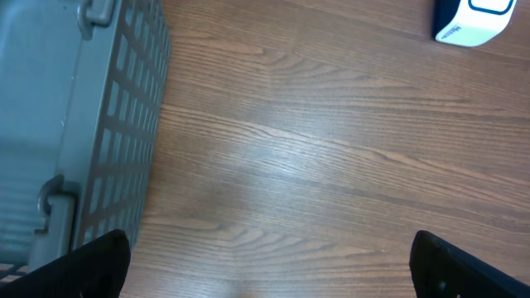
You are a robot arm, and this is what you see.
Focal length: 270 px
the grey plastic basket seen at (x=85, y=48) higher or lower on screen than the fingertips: Higher.
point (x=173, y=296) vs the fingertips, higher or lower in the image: Lower.
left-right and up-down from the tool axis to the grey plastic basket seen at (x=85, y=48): 0.11 meters to the left / 0.06 meters up.
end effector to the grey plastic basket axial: 0.10 meters.
